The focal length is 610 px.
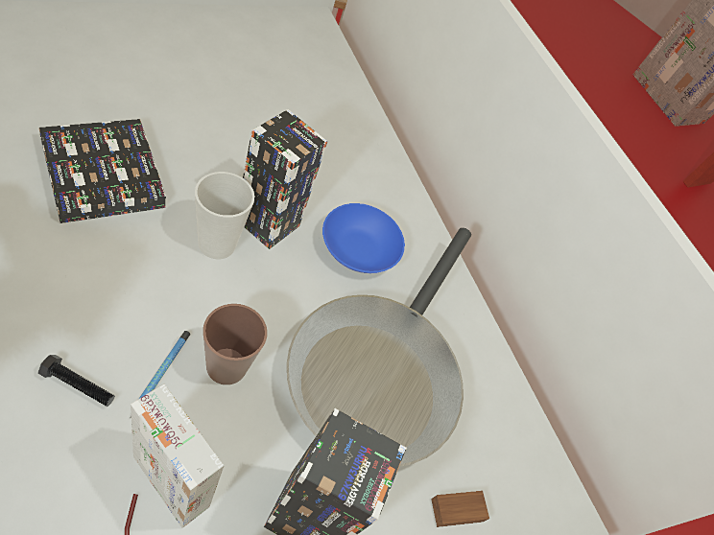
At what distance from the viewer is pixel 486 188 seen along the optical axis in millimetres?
1003

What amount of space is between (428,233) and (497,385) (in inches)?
10.85

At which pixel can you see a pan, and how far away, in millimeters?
(381,365), 848 millimeters

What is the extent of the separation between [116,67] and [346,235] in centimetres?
48.9

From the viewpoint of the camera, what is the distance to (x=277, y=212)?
83.9 cm

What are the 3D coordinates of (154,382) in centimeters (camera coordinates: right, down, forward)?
(-24.7, 13.9, 74.2)

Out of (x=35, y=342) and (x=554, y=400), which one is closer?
(x=35, y=342)

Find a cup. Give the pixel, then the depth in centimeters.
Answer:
[226,201], 85.7 centimeters

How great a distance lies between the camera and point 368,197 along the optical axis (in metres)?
1.022

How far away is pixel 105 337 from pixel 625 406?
68.3 cm

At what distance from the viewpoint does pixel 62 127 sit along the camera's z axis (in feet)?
2.924

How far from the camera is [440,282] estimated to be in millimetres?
894

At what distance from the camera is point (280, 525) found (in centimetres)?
66.2

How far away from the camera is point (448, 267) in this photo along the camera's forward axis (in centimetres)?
90.7

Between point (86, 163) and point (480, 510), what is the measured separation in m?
0.709

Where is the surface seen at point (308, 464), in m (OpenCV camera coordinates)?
(-0.042, 0.172, 0.534)

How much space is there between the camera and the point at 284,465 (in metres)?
0.740

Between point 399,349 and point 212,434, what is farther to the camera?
point 399,349

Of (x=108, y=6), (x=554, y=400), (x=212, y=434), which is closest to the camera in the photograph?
(x=212, y=434)

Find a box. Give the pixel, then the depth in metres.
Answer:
[101, 170], 0.868 metres
